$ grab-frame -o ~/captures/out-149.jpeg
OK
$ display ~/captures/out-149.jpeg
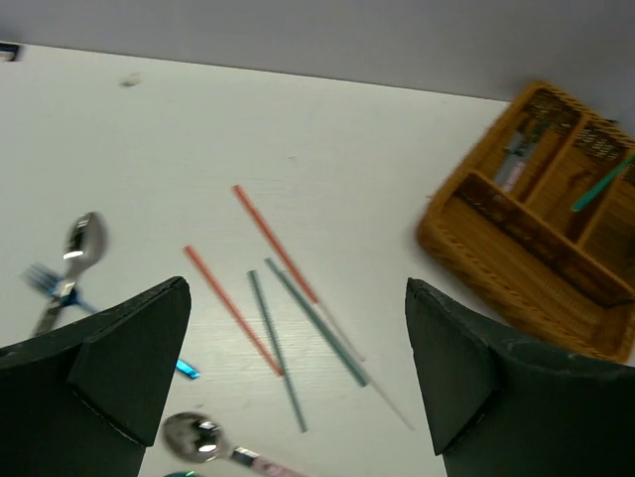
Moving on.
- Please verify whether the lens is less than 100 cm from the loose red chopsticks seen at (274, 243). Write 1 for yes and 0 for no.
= 1
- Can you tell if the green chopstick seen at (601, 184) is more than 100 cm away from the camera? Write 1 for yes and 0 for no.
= 0
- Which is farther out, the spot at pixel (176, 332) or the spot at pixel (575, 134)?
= spot at pixel (575, 134)
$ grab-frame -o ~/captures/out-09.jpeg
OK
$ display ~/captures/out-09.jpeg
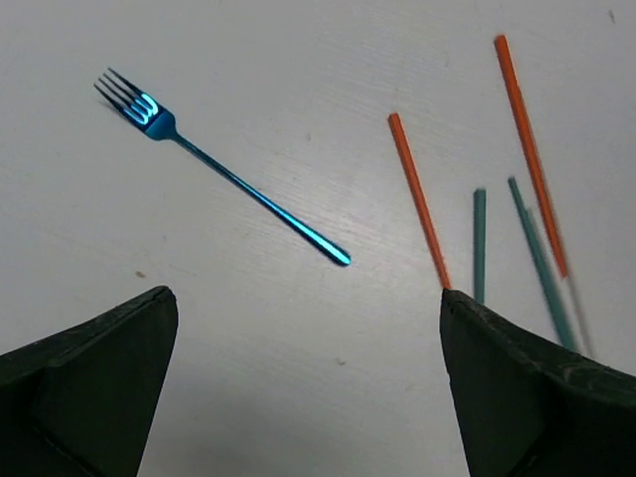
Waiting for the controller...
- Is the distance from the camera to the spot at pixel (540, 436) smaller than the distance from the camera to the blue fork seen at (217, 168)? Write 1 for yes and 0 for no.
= 1
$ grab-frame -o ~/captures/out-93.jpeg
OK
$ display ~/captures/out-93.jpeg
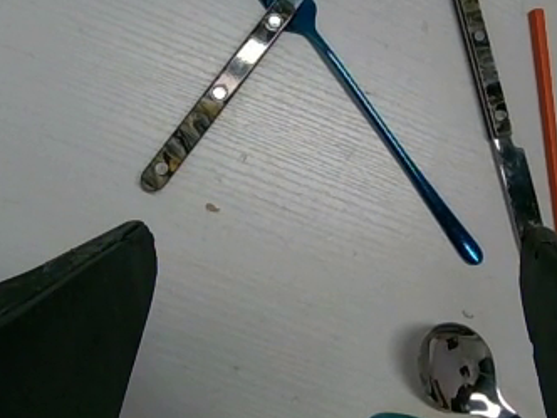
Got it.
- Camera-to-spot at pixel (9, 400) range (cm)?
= 9.6
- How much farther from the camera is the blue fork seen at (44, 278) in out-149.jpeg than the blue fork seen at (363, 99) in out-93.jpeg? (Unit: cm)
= 8.3
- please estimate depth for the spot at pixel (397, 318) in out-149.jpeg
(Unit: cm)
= 48.5
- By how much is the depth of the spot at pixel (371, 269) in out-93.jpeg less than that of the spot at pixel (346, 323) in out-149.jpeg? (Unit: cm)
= 12.2
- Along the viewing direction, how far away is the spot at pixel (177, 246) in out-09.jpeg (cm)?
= 33.3
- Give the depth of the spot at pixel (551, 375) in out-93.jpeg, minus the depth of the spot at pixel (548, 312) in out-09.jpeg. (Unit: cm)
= -21.3
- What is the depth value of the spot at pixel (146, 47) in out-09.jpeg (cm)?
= 35.4
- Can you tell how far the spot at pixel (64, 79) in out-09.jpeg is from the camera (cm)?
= 34.9
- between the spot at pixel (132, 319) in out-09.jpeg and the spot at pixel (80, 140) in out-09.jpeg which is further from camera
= spot at pixel (80, 140) in out-09.jpeg
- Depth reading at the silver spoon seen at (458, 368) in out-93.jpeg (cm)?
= 33.2
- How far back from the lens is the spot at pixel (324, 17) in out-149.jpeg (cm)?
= 54.7
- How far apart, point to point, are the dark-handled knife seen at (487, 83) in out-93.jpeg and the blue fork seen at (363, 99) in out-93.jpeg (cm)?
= 7.3
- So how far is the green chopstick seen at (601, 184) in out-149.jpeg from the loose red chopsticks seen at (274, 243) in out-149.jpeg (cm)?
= 51.4
